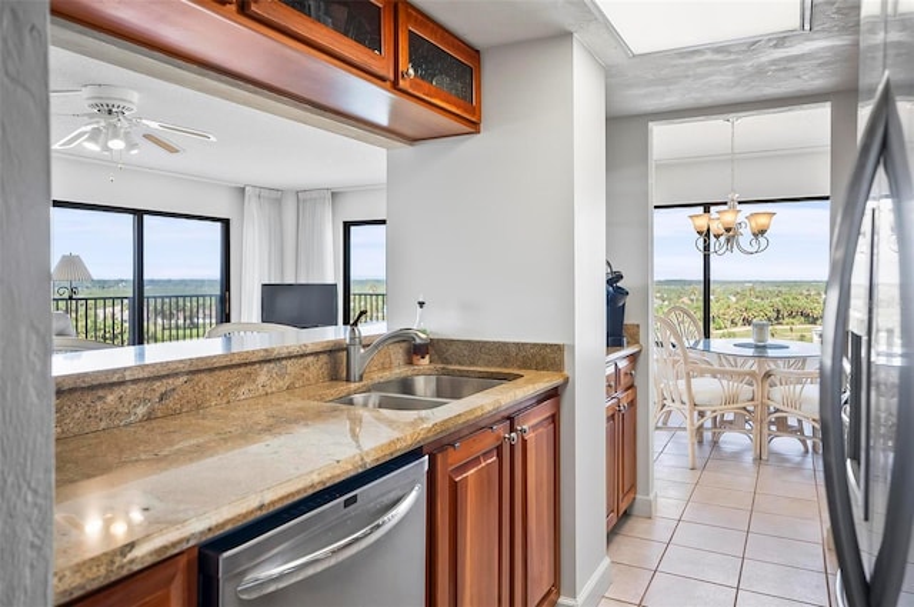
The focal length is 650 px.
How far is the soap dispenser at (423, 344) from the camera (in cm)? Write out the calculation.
Edges: (420, 298), (420, 365)
Actual size ≈ 27.6 cm
Size in pixels = 365 - 298 = 67 px
Depth = focal length · actual size / size in pixels = 650 · 27.6 / 67 = 267.8 cm
